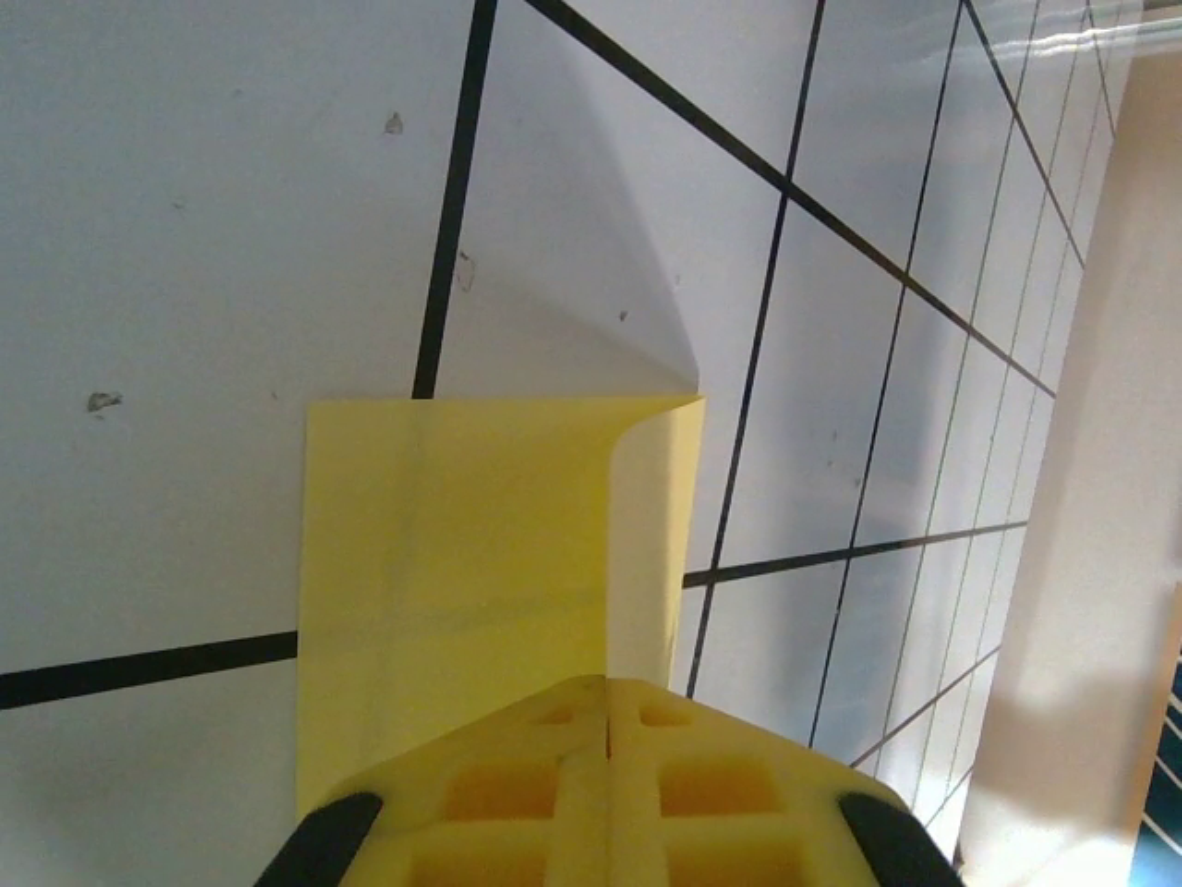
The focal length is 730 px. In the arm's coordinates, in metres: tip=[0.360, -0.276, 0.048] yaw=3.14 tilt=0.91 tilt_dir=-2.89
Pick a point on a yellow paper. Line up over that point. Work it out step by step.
Yellow paper: pixel (477, 527)
Where the gripper would land: (417, 625)
Gap right in the picture ≈ 0.013 m
Gap up in the picture ≈ 0.013 m
Picture right, in the arm's axes = (cos(yaw), sin(yaw)) = (cos(3.14), sin(3.14)) = (-1.000, 0.002)
Picture up, in the arm's axes = (-sin(yaw), cos(yaw)) = (-0.002, -1.000)
Move = gap right * picture right + gap up * picture up = 0.013 * (-1.000, 0.002) + 0.013 * (-0.002, -1.000) = (-0.013, -0.013) m
New position = tip + move = (0.360, -0.276) + (-0.013, -0.013) = (0.347, -0.289) m
Distance to move = sqrt((-0.013)^2 + (-0.013)^2) = 0.018 m
Lined up to begin with (within 0.02 m)? 0.018 < 0.02, so yes
